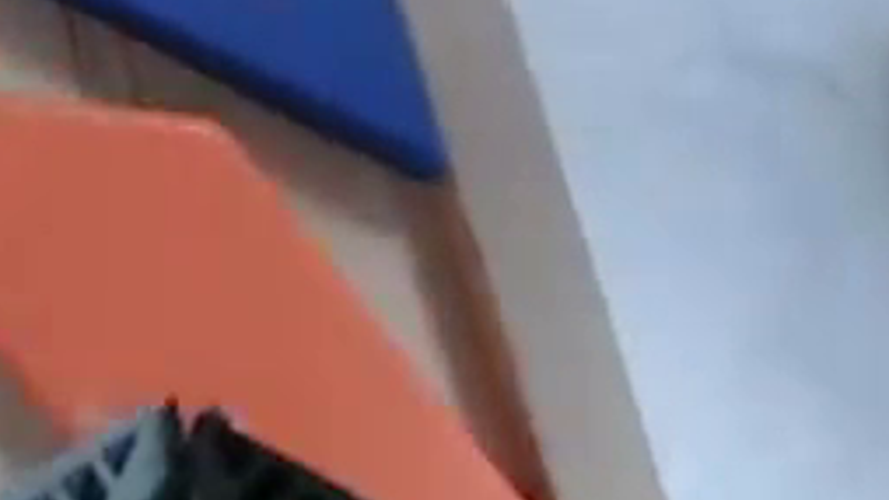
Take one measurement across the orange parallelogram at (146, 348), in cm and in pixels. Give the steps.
Real span ≈ 2.6 cm
Endpoints: (56, 425), (303, 218)
Apparent span = sqrt((303 - 56)^2 + (425 - 218)^2) = 322 px
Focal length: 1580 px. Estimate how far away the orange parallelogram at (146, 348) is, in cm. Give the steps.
Distance from the camera = focal length * real span / apparent span = 1580 * 2.6 / 322 = 12.8 cm
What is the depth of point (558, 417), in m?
0.131
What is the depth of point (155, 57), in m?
0.131
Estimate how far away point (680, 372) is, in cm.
14.2
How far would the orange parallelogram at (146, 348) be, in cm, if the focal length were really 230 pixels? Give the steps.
Distance from the camera = focal length * real span / apparent span = 230 * 2.6 / 322 = 1.9 cm
